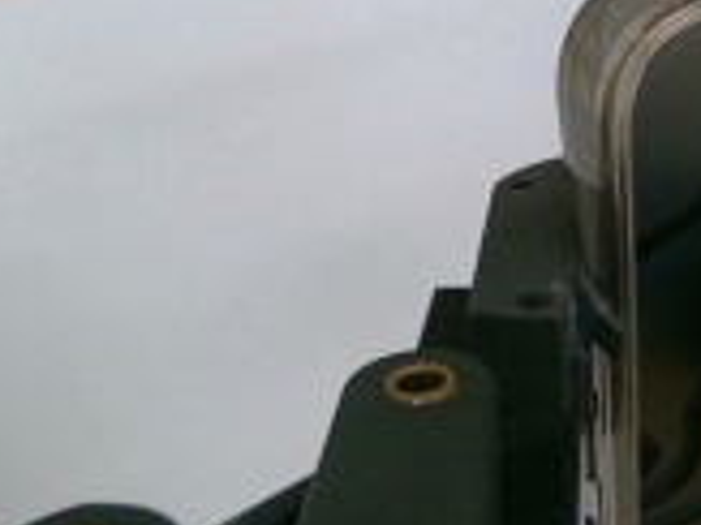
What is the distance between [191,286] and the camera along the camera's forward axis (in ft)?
1.019

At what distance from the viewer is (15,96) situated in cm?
33.3

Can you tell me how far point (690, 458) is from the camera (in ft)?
0.262

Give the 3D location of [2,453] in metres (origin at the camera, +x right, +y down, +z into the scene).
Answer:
(-0.090, 0.051, 0.276)

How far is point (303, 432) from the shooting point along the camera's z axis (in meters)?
0.293

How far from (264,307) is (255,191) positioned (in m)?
0.044

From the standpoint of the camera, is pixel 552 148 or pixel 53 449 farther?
pixel 552 148

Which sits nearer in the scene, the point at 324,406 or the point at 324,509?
the point at 324,509

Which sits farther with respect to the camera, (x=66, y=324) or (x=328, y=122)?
(x=328, y=122)

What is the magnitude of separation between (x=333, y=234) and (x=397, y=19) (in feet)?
0.359

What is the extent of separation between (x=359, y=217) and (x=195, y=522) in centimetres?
11.6

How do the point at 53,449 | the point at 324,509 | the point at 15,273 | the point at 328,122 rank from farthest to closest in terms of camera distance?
the point at 328,122 → the point at 15,273 → the point at 53,449 → the point at 324,509

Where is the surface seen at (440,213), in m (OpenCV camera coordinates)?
(0.034, -0.018, 0.343)

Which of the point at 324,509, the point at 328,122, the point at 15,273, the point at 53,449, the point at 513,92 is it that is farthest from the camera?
the point at 513,92

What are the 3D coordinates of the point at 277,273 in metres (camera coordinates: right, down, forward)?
(-0.022, 0.003, 0.319)

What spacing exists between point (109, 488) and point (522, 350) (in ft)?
0.717

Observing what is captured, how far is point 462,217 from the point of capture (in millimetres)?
345

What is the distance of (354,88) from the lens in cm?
36.4

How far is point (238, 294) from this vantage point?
0.313 m

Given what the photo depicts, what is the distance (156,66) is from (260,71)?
0.035m

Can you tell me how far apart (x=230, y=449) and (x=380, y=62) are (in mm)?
166

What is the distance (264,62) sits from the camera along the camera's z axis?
361mm

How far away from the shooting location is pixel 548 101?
1.256 ft
